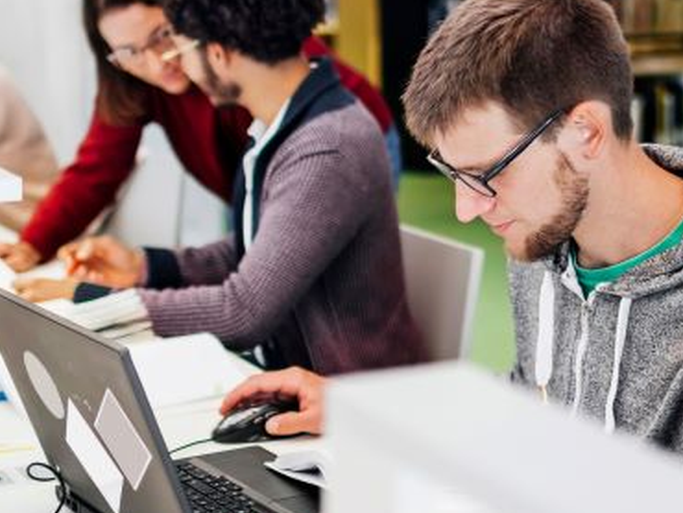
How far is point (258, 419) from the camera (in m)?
2.135
